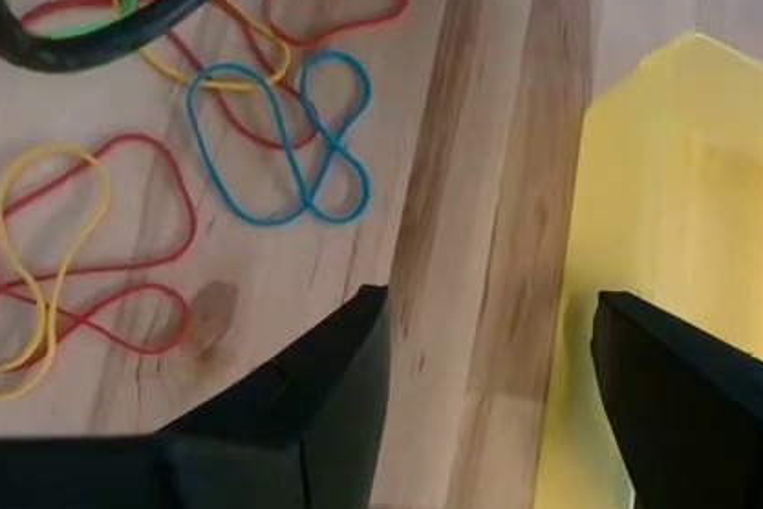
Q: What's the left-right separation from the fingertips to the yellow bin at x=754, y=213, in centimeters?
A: 17.0 centimeters to the right
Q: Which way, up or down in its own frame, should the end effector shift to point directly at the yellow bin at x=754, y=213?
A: down
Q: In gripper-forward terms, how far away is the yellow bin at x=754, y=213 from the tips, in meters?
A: 0.222 meters
